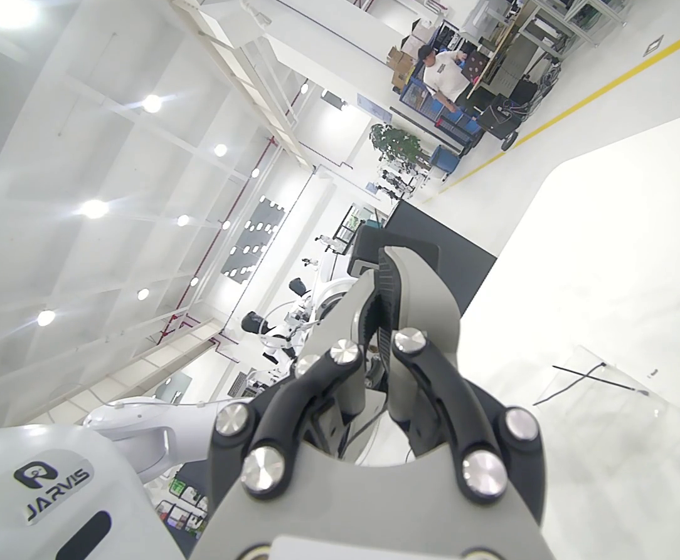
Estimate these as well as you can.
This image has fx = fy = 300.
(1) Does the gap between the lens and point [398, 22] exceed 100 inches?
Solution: yes
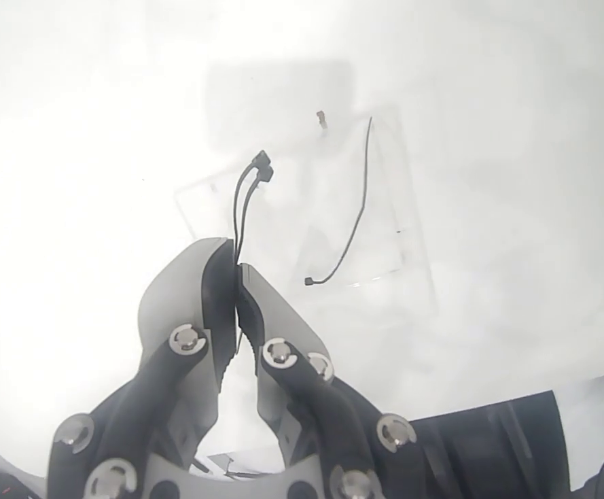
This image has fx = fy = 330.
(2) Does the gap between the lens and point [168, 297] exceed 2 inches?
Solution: yes
